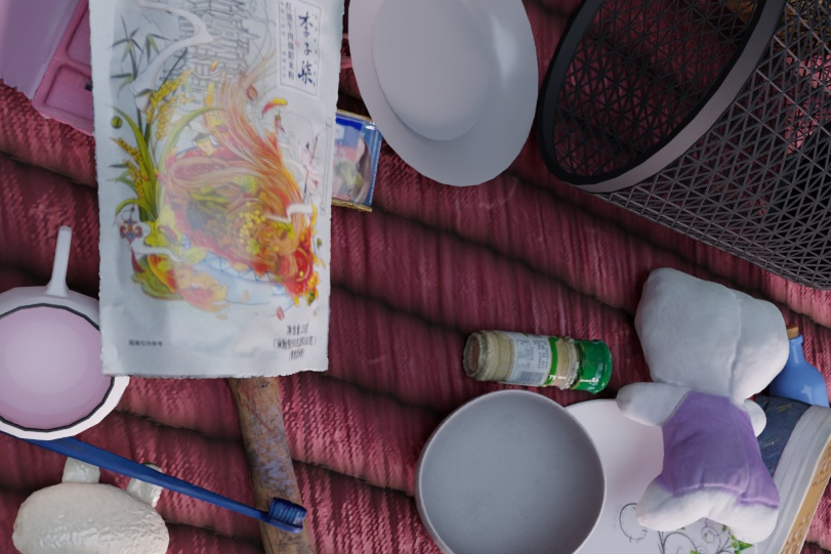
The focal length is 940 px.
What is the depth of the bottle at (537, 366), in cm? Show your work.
Endpoints: (463, 354), (612, 368)
Actual size ≈ 11.2 cm
Size in the image = sqrt((612 - 463)^2 + (368 - 354)^2) = 150 px
Distance from the camera = focal length * actual size / size in the image = 940 * 11.2 / 150 = 70.2 cm
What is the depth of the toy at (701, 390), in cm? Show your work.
Endpoints: (687, 273), (672, 530)
Actual size ≈ 19.7 cm
Size in the image = sqrt((687 - 672)^2 + (530 - 273)^2) = 257 px
Distance from the camera = focal length * actual size / size in the image = 940 * 19.7 / 257 = 72.1 cm
